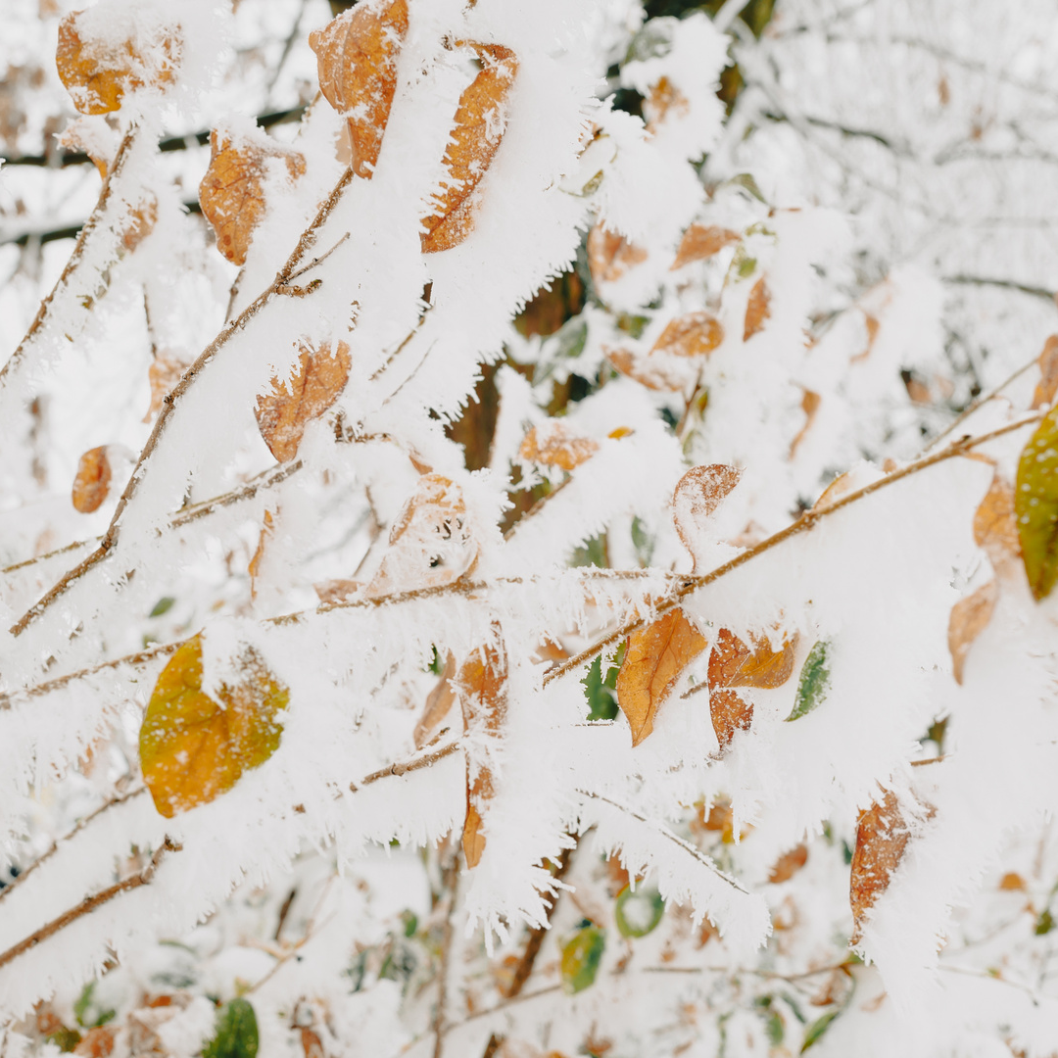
How long is the yellow leaf at (470, 148) in actual size? Use a full sentence. Physically, the yellow leaf at (470, 148) is about 6 cm in length.
Depth of the yellow leaf at (470, 148) from the viewer? Use a full sentence. The scene depth at the yellow leaf at (470, 148) is 25 cm.
